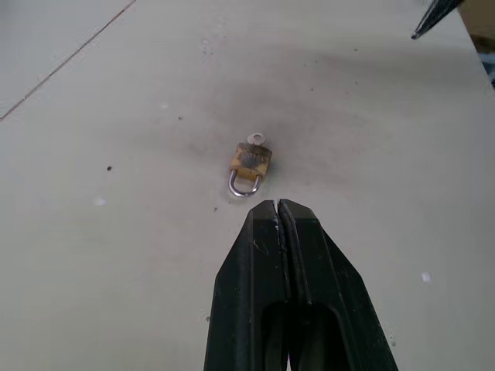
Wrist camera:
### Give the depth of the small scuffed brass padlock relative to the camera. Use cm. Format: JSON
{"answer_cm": 19.6}

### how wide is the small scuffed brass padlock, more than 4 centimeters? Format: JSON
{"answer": false}

